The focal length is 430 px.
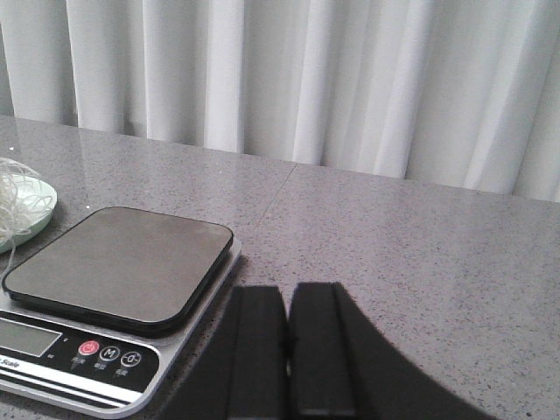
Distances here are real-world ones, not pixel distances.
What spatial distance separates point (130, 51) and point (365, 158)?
43.4 centimetres

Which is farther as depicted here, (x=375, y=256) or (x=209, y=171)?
(x=209, y=171)

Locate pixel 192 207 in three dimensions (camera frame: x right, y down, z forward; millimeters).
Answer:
(-102, 10, 521)

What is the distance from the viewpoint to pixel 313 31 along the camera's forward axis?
62.4 cm

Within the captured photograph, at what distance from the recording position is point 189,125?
763mm

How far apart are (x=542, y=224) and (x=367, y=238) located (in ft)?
0.819

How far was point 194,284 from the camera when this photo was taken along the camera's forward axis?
32.2 centimetres

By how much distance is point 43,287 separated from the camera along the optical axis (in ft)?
1.000

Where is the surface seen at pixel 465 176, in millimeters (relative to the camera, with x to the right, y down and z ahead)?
(291, -37, 673)

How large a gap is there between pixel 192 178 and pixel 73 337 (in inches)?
13.51

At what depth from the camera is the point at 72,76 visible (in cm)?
78.6

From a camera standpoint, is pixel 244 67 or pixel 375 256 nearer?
pixel 375 256

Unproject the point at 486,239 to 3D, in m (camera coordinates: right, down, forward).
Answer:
(0.245, 0.046, 0.508)

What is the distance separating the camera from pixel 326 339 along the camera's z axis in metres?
0.088

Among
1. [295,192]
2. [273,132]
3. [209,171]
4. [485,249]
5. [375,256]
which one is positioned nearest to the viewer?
[375,256]

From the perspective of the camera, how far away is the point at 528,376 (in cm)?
31.7

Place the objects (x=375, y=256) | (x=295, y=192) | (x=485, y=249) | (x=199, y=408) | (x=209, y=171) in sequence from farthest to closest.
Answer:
(x=209, y=171), (x=295, y=192), (x=485, y=249), (x=375, y=256), (x=199, y=408)

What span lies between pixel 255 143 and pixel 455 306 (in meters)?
0.449

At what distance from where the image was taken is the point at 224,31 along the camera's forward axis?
65.5 cm

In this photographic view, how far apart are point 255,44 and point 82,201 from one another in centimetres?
35.0

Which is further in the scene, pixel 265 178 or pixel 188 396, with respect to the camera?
pixel 265 178

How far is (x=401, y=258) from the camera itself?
45.3 centimetres
